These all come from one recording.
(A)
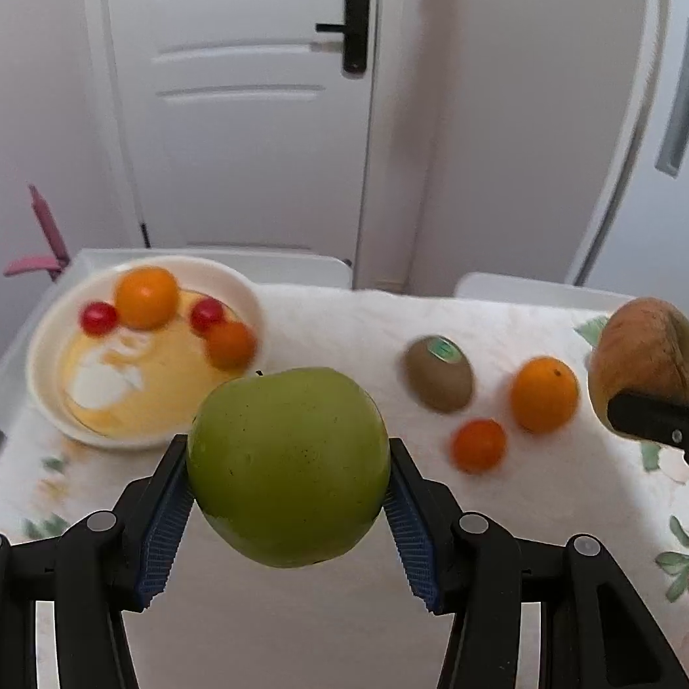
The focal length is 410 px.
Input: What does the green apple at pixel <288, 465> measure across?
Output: ~1.9 inches
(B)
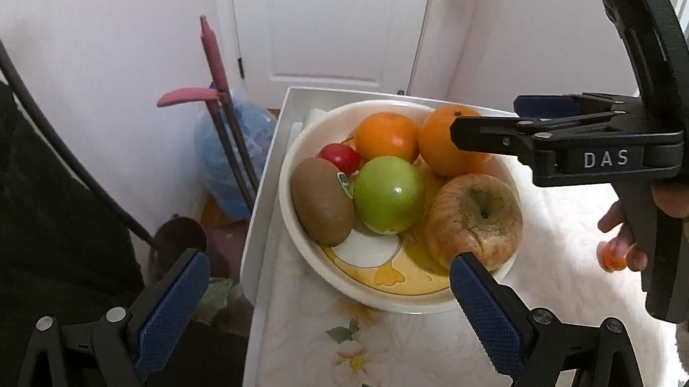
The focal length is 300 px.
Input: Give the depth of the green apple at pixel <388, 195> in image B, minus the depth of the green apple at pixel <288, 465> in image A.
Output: 4.2 inches
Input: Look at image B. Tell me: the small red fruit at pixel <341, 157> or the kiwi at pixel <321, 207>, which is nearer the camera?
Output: The kiwi
